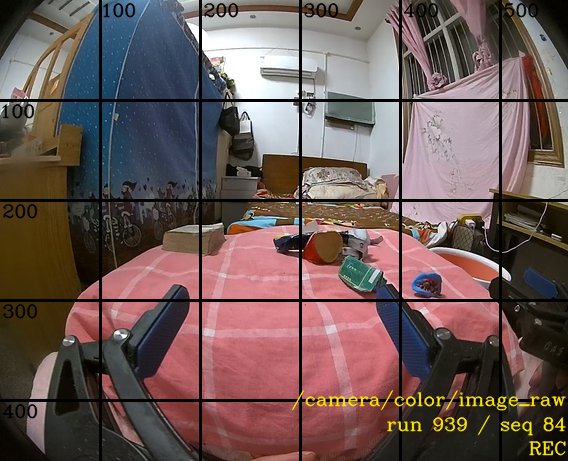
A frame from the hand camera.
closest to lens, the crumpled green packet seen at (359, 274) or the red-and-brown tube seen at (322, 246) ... the crumpled green packet
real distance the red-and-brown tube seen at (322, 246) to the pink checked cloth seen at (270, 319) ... 6 in
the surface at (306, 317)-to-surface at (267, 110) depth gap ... 95 in
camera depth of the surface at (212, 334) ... 6 in
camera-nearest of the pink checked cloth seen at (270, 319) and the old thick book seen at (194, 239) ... the pink checked cloth
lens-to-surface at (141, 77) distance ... 23 in
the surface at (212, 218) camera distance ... 75 in
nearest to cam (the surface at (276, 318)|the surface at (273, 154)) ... the surface at (276, 318)
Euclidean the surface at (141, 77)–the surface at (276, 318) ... 38 in
